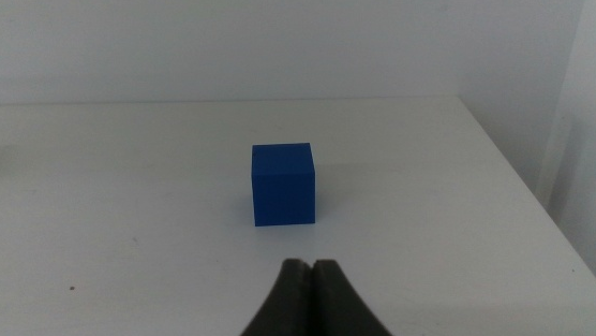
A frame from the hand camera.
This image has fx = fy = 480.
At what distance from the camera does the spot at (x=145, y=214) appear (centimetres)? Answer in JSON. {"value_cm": 42.1}
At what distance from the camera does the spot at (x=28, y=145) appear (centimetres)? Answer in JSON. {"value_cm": 54.0}
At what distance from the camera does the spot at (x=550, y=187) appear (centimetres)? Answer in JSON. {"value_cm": 69.9}
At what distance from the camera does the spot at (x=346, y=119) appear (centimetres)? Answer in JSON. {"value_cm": 59.2}
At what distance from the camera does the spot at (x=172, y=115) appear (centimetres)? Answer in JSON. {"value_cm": 61.1}
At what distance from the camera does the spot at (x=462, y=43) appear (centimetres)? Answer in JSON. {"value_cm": 62.9}
